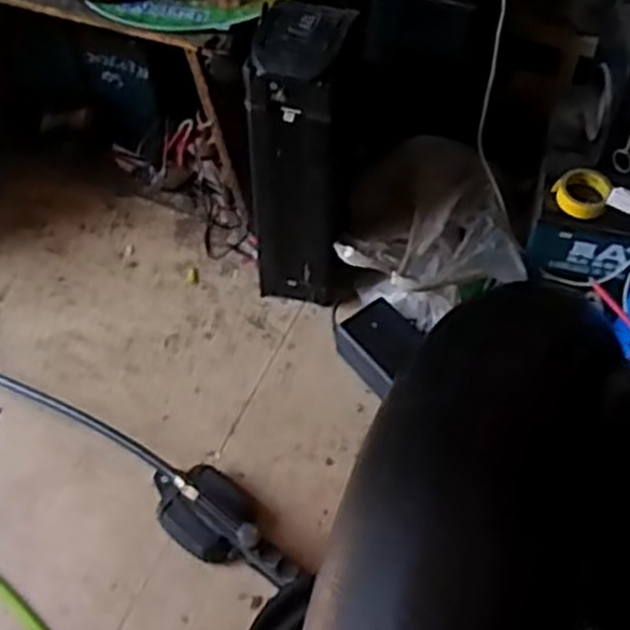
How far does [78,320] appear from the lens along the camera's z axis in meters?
1.013

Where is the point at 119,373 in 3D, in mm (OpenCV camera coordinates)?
(-227, 66, 963)

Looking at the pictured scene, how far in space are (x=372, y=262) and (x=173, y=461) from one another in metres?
0.302

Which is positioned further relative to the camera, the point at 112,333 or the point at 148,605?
the point at 112,333

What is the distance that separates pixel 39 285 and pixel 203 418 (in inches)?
11.37

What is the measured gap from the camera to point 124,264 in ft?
3.458

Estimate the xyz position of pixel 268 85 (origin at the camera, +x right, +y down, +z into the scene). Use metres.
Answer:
(-0.043, -0.214, 0.747)

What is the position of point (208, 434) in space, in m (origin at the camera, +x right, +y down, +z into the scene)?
(-0.117, 0.131, 0.917)

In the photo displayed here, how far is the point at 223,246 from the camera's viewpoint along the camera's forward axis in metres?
1.062

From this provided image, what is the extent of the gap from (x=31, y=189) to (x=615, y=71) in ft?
2.506

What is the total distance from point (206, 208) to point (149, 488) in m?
0.393

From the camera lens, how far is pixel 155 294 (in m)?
1.030

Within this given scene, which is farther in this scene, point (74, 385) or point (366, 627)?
point (74, 385)

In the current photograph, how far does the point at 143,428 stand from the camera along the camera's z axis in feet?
3.012

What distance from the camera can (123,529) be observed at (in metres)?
0.849

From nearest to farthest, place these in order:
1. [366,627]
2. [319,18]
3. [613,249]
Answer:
1. [366,627]
2. [319,18]
3. [613,249]

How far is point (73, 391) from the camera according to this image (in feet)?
3.112

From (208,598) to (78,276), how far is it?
0.447 m

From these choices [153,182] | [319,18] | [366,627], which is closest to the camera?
[366,627]

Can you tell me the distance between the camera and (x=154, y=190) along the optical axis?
1.112 metres

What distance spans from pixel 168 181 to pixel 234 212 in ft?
0.328

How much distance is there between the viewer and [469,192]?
912mm

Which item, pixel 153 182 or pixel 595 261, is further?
pixel 153 182
